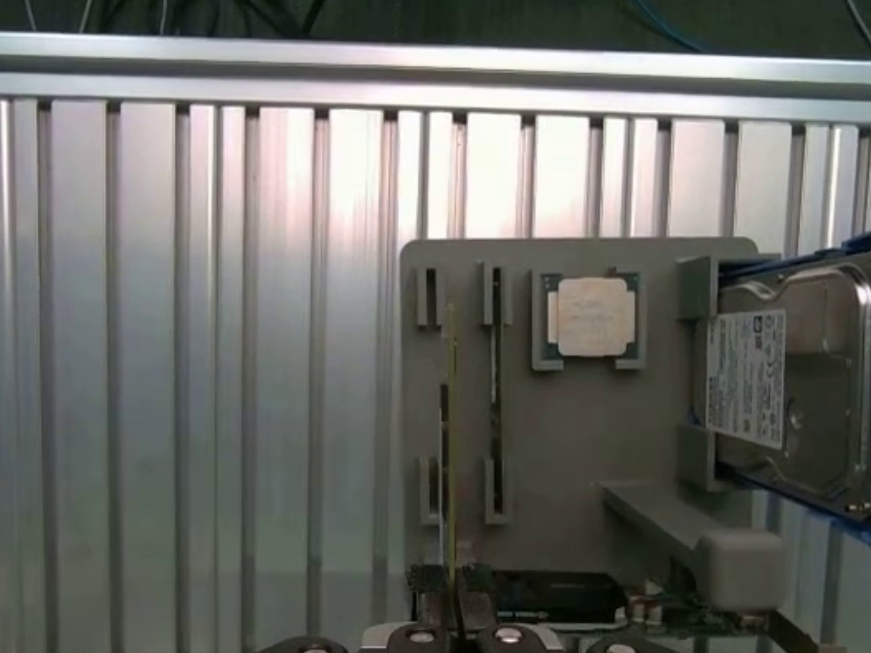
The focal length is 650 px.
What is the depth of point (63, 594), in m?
0.389
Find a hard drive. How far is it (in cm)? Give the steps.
Pixel: (817, 382)
Edges: (806, 505), (830, 252)
Span in the image = √((830 − 806)² + (505 − 252)²) = 254 px
Real span ≈ 10.5 cm
Depth = focal length × real span / span in the image = 650 × 10.5 / 254 = 26.9 cm
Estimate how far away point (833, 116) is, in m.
0.376
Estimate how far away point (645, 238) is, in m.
0.373
